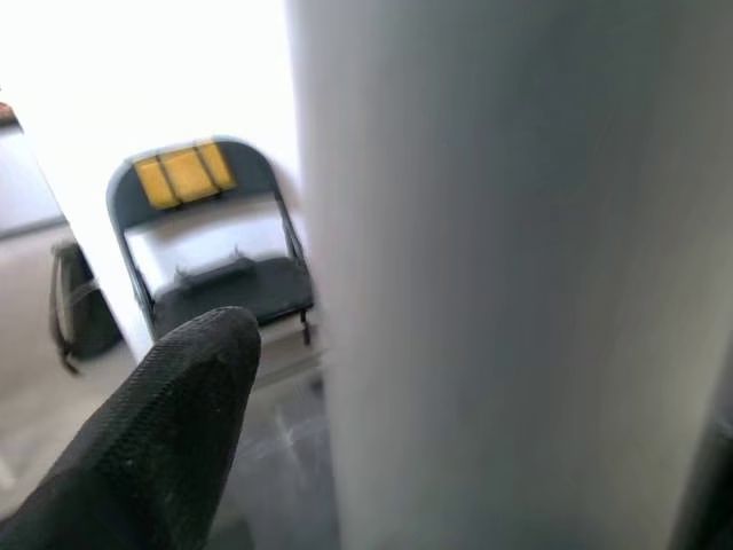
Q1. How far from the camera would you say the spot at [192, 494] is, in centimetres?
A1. Somewhere near 6.8 centimetres.

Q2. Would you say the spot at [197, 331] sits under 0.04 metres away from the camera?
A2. nope

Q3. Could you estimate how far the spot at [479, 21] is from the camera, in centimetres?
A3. That's 7.8 centimetres.

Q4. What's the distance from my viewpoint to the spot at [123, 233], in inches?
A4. It's 36.9 inches away.

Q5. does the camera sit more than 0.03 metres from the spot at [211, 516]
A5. yep

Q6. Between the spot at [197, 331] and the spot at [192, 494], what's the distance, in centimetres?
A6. Around 2.9 centimetres, point to point.

